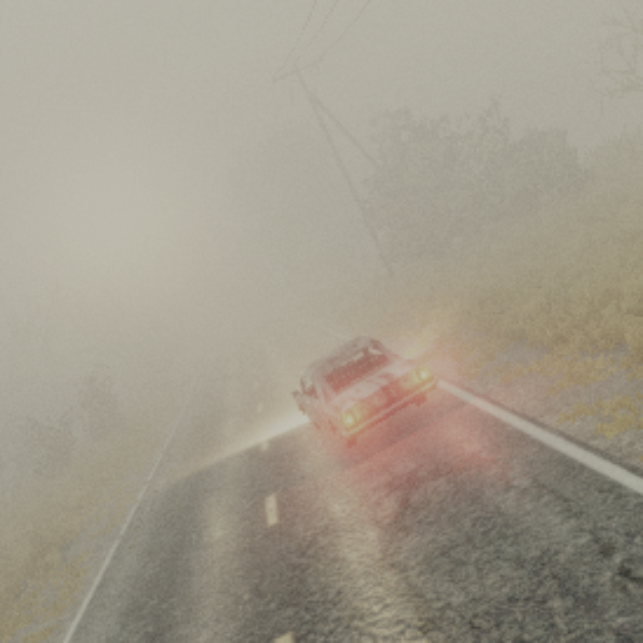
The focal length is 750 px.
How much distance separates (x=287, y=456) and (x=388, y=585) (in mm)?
7144

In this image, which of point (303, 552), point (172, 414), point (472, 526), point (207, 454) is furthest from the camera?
point (172, 414)

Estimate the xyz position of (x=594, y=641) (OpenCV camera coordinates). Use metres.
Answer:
(1.86, 2.19, 5.15)

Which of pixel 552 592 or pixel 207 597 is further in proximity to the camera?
pixel 207 597

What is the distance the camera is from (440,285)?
2657cm

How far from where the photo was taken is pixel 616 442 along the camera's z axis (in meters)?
8.33

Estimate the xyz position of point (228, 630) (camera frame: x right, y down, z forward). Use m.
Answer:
(-1.03, 3.41, 8.26)

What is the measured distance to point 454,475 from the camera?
367 inches

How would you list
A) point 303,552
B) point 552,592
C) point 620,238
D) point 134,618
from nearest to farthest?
point 552,592 < point 303,552 < point 134,618 < point 620,238

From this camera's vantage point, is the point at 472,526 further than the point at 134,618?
No

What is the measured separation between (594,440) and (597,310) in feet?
14.0

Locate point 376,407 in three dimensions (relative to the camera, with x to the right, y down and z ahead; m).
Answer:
(0.85, 1.35, 11.73)

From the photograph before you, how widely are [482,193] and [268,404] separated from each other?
1764 centimetres

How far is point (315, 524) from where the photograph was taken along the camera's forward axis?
1002cm

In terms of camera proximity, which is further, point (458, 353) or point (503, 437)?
point (458, 353)

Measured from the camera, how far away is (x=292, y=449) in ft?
48.3

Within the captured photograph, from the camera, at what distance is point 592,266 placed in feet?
55.3

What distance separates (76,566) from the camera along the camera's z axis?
52.3ft

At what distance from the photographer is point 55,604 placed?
1396 cm

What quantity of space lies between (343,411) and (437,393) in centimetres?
257

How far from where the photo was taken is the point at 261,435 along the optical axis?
17.6 m

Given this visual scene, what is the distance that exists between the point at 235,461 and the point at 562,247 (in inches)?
451

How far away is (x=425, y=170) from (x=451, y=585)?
97.1ft
